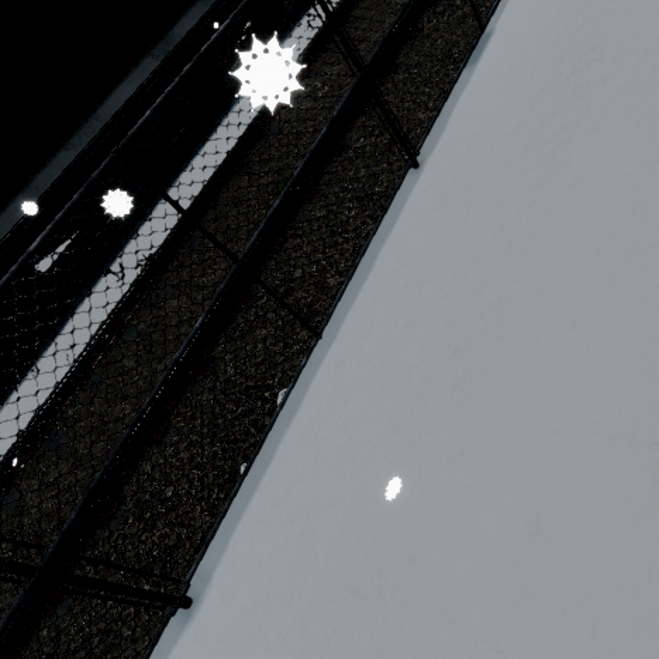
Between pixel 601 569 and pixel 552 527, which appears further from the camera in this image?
pixel 552 527

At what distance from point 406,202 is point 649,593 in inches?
127

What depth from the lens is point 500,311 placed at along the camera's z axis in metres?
3.44

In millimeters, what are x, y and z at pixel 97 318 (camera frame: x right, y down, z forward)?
(-3485, -191, 6694)

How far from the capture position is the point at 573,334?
3.05 meters

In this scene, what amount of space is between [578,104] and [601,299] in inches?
85.1

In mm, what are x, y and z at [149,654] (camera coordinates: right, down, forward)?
(-1164, 2072, 3094)

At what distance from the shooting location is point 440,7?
18.8 feet

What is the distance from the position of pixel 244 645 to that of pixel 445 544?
1.39 metres

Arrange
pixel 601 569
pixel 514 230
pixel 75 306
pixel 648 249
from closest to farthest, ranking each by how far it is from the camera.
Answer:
pixel 601 569
pixel 648 249
pixel 514 230
pixel 75 306

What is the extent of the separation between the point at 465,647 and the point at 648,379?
1.78 m

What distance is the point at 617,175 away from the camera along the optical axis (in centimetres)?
350

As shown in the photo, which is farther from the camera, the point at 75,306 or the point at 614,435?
the point at 75,306

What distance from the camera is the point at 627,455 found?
2557mm

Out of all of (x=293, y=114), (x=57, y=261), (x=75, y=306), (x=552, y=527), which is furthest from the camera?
(x=57, y=261)

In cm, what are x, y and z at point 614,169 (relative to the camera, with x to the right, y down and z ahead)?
(226, -129, 353)

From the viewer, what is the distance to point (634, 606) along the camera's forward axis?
2.27m

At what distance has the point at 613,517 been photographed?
2.46 m

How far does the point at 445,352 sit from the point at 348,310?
2.94 ft

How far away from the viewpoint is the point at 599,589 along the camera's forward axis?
7.77 feet

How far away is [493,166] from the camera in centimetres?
412

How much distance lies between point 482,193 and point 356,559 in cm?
311

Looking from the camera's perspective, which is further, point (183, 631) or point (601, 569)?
point (183, 631)
